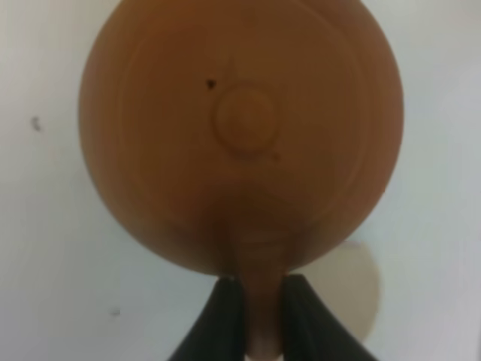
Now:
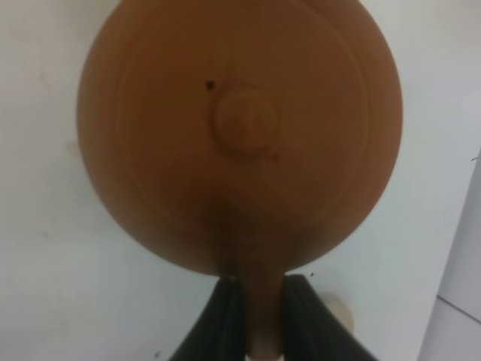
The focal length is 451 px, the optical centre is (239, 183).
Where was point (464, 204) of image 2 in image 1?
out of view
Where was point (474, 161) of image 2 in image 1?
out of view
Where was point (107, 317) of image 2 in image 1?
[20, 265]
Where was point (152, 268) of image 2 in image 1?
[69, 204]
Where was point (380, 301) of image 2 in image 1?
[410, 247]
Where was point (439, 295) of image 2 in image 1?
out of view
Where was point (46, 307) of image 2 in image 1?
out of view
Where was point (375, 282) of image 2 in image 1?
[399, 222]
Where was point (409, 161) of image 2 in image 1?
[423, 66]
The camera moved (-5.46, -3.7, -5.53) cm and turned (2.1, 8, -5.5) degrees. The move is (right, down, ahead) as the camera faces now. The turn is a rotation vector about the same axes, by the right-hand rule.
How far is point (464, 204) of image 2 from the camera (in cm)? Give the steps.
Match in image 1: out of view, so can't triangulate
Depth by eye: about 49.8 cm
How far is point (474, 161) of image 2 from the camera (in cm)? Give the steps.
Match in image 1: out of view, so can't triangulate
Depth by eye: about 45.6 cm
